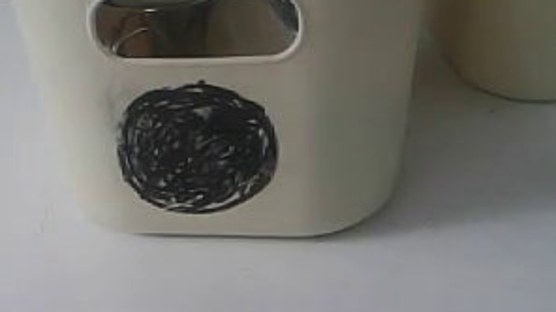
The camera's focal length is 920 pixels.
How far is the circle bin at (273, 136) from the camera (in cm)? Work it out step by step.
Physical size ≈ 15.9 cm
Opposite edges: (29, 54), (414, 54)
Apparent size = 414 - 29 = 385 px
Depth = focal length × physical size / apparent size = 920 × 15.9 / 385 = 38.0 cm
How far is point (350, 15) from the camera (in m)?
0.347
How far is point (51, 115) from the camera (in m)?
0.414
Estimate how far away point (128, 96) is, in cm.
38.4
